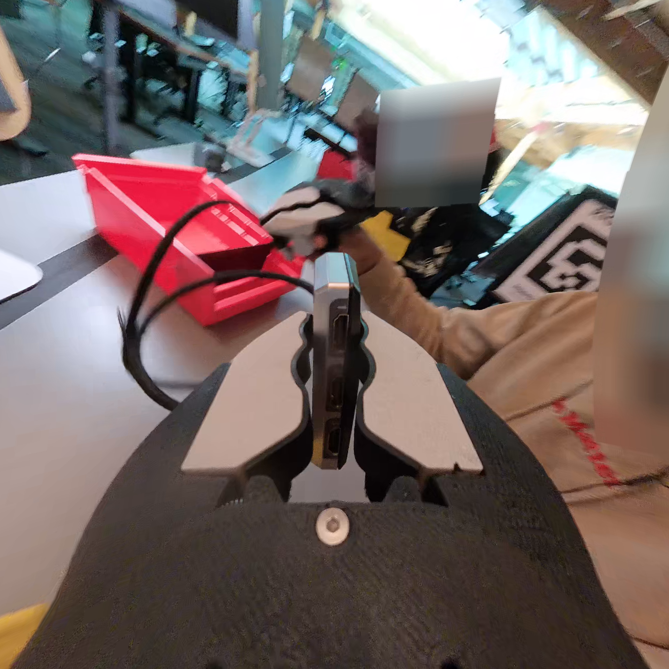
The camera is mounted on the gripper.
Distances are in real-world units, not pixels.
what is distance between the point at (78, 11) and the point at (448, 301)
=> About 6.45 metres, straight-line.
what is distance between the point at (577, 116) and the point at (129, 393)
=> About 6.94 metres, straight-line.
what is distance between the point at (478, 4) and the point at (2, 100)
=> About 5.79 metres, straight-line.
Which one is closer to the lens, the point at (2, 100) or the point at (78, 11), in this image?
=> the point at (2, 100)
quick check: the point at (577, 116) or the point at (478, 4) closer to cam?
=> The point at (478, 4), by the look of it.
